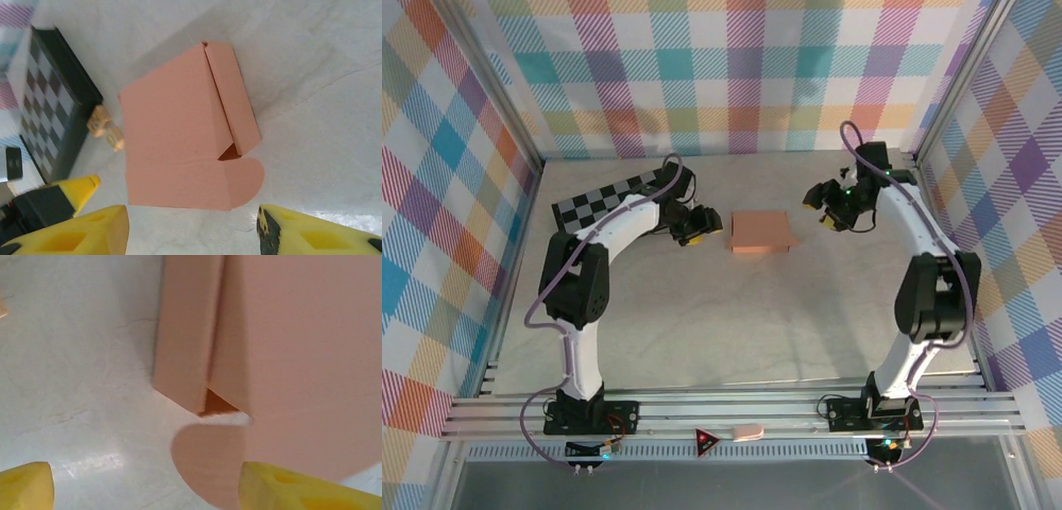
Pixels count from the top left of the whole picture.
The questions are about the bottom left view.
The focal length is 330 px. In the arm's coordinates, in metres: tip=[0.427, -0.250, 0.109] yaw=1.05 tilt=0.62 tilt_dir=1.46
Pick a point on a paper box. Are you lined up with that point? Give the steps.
Paper box: pixel (290, 346)
Where the gripper would land if lowered vertically: (52, 396)
Offset right in the picture ≈ 0.090 m
Offset up in the picture ≈ 0.026 m
Picture right, in the arm's axes = (cos(yaw), sin(yaw)) = (cos(1.05), sin(1.05)) = (0.498, 0.867)
Picture up, in the arm's axes = (-sin(yaw), cos(yaw)) = (-0.867, 0.498)
Move = offset right × picture right + offset up × picture up = 0.090 × (0.498, 0.867) + 0.026 × (-0.867, 0.498) = (0.022, 0.091) m
Target = tip + move = (0.427, -0.250) + (0.022, 0.091) = (0.449, -0.159) m
Length of the move = √(0.022² + 0.091²) = 0.094 m
Lined up (within 0.02 m)? 0.094 ≥ 0.02, so no
